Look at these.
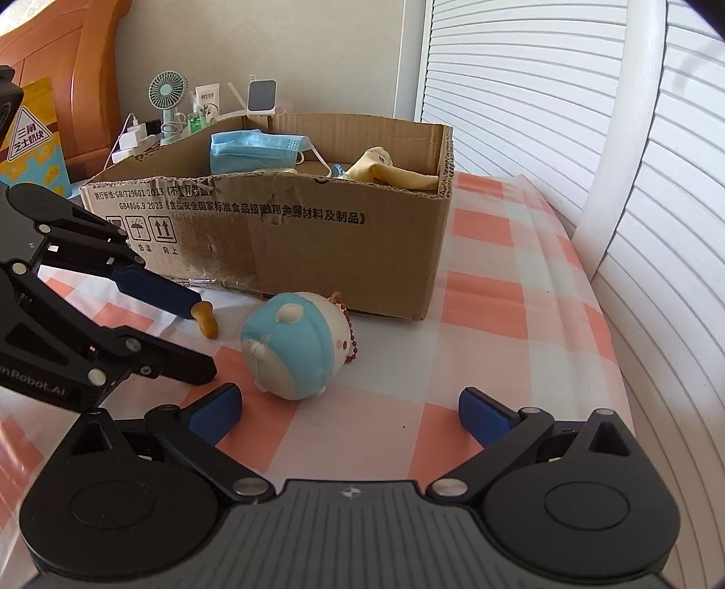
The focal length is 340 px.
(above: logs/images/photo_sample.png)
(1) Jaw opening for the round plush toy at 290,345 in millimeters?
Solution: 43 millimetres.
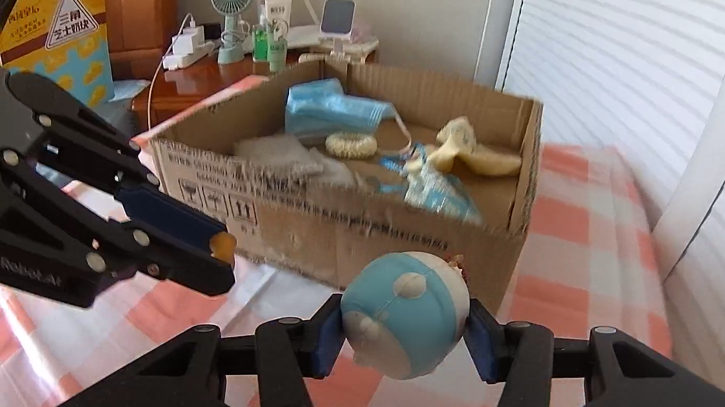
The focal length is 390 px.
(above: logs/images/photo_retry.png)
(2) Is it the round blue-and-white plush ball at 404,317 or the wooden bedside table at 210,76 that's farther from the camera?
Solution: The wooden bedside table.
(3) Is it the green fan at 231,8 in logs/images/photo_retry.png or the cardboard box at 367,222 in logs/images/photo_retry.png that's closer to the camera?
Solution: The cardboard box.
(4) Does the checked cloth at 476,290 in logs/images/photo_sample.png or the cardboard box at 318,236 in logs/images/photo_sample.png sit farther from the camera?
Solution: The checked cloth.
